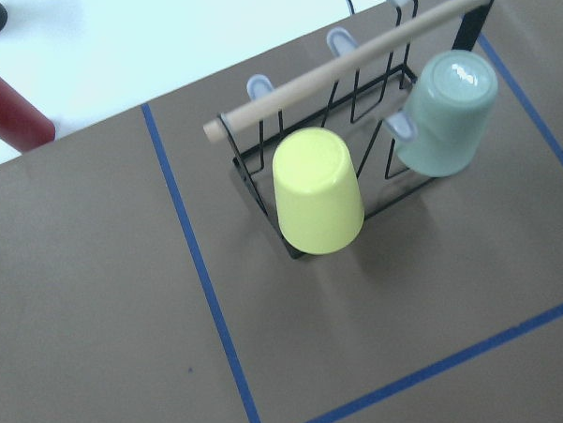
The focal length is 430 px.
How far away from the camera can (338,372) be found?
1.402 ft

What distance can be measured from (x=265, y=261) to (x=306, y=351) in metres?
0.10

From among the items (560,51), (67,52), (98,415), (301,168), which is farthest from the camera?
(67,52)

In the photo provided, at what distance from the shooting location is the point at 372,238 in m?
0.47

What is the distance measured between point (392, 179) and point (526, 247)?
15.3 centimetres

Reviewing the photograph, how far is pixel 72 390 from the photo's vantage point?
44.5cm

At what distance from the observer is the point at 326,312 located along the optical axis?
44.6 centimetres

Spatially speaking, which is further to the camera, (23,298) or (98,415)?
(23,298)

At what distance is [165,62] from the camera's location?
0.69 metres

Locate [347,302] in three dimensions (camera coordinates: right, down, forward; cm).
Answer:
(6.8, 9.4, 44.7)

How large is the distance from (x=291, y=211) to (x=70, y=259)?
299 mm

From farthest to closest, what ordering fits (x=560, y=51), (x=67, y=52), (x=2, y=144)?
(x=67, y=52) > (x=2, y=144) > (x=560, y=51)

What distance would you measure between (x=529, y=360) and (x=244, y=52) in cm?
55.9

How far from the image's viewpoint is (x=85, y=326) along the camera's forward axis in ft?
1.52

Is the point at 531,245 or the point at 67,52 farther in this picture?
the point at 67,52

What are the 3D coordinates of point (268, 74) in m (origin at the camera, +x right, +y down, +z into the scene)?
(-0.016, -0.169, 0.542)

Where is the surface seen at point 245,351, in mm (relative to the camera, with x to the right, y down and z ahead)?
(-36, 142, 441)

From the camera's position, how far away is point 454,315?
434 mm

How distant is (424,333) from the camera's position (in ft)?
1.42

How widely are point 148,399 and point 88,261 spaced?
0.16 meters

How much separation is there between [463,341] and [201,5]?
63.2 cm

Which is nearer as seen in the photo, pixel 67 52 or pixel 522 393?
pixel 522 393

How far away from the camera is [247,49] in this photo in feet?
2.24
